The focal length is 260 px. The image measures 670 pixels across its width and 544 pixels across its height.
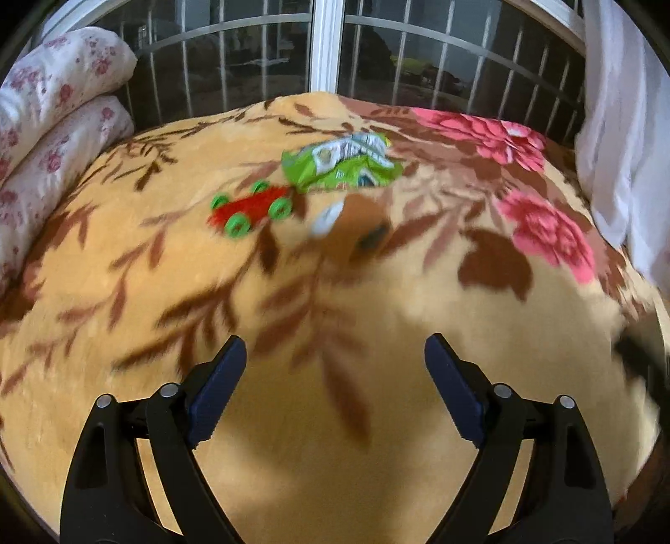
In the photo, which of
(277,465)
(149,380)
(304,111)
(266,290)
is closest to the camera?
(277,465)

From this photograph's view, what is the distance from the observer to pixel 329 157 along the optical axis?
21.5 centimetres

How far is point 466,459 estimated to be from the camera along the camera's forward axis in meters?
0.098

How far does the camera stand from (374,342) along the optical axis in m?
0.156

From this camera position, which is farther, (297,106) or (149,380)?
(297,106)

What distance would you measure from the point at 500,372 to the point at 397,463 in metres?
0.099

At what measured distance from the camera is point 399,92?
0.527 m

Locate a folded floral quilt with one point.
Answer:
(55, 126)

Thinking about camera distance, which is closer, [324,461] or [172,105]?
[324,461]

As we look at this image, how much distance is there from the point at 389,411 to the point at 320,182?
0.650 ft

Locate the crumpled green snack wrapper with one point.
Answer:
(339,165)

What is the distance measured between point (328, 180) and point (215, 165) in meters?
0.154

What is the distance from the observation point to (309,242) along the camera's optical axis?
20.4 centimetres

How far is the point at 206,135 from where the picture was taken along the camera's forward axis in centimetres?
33.5

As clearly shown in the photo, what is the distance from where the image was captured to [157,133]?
349mm

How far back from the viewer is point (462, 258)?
0.700 ft

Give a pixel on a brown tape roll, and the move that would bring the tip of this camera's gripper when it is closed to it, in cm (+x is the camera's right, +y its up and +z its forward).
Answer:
(360, 230), offset (2.1, 7.0, 8.7)

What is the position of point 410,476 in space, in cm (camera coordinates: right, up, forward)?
(3.6, -10.0, 9.2)

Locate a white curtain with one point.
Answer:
[620, 126]

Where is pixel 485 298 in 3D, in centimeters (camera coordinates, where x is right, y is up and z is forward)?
(12.4, -2.2, 18.9)

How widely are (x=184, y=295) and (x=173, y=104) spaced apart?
26.58 inches

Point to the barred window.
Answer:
[327,50]
